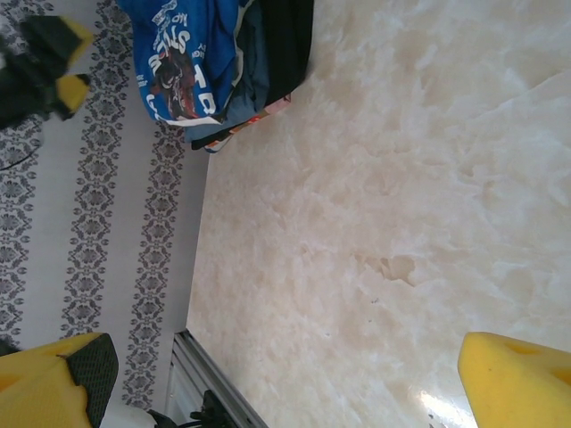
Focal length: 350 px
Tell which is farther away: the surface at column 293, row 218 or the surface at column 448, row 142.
surface at column 293, row 218
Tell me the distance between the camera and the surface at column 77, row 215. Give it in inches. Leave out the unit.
26.9
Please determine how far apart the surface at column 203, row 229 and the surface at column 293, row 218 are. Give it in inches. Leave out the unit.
12.5
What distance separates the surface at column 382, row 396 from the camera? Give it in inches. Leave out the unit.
13.5
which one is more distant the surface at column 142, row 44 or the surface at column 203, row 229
surface at column 203, row 229
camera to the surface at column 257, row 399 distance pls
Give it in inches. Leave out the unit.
20.6
